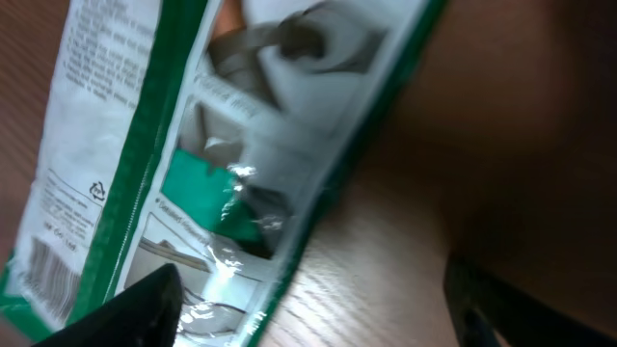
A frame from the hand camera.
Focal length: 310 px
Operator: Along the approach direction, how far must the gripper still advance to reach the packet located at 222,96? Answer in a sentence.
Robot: To be level with the packet located at 222,96, the gripper must still advance 0.031 m.
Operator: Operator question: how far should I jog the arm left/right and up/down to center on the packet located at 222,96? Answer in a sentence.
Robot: Lining up the fingers on the packet located at 222,96 means moving them 0.027 m left and 0.051 m up.
